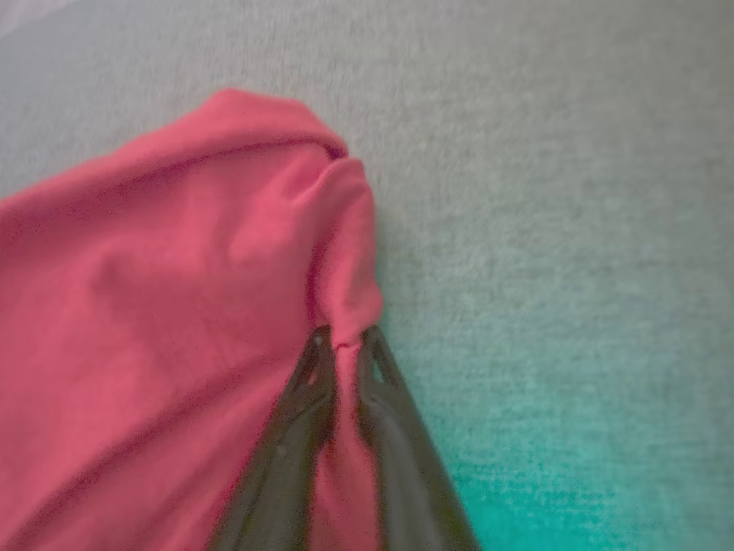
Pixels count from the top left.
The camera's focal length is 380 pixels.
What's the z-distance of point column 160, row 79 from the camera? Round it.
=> That's 7 inches.
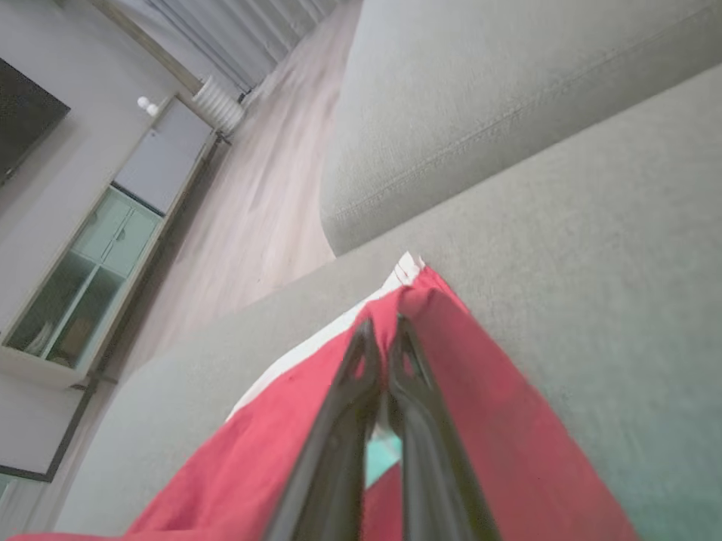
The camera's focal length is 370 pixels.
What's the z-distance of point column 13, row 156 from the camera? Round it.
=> That's 82 inches.
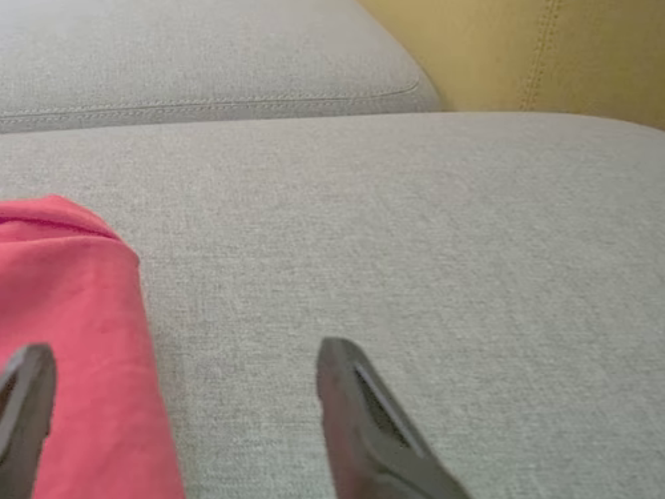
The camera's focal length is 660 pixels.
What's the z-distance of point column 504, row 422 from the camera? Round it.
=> That's 8 inches.
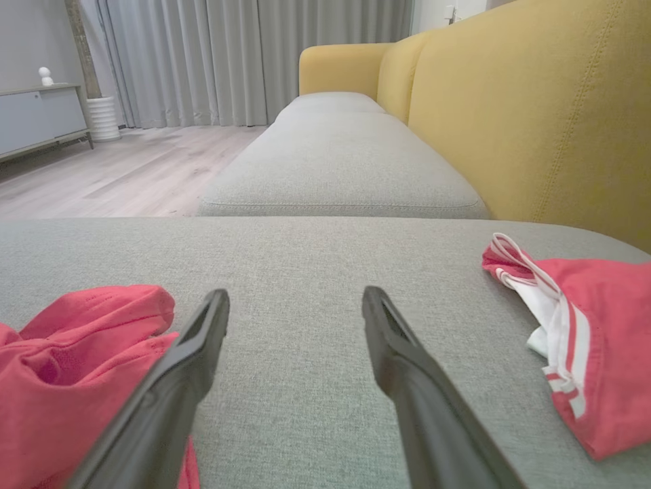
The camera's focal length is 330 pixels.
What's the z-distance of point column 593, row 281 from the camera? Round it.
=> That's 10 inches.
